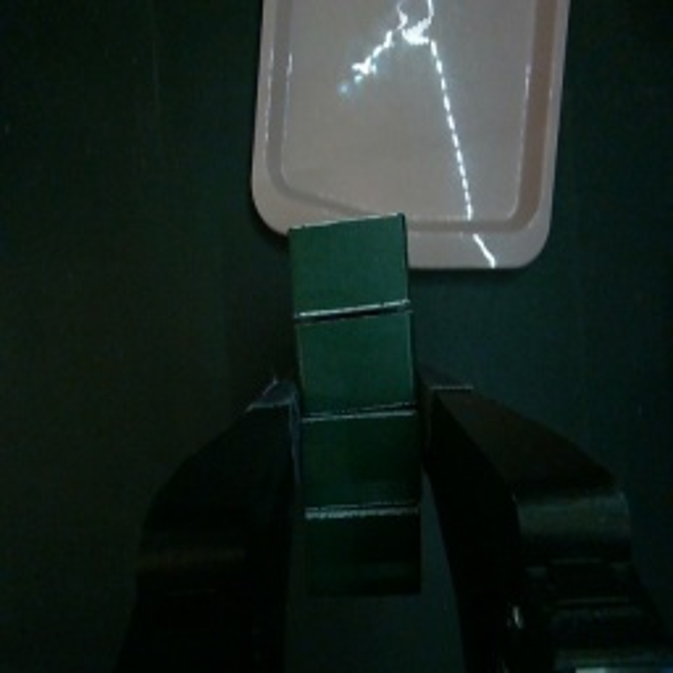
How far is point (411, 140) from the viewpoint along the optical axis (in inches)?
8.30

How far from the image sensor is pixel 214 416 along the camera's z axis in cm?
20.8

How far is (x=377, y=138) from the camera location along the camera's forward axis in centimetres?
21.0

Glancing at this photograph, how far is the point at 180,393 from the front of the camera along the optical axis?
0.208 m

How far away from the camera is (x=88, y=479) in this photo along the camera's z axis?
0.673 ft

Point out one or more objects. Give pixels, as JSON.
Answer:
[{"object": "roll", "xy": [356, 369]}]

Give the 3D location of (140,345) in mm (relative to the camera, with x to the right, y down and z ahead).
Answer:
(-98, 3, 207)

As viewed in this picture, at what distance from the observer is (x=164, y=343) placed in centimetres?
20.7

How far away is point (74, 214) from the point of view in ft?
0.689

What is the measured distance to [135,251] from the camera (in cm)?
20.9
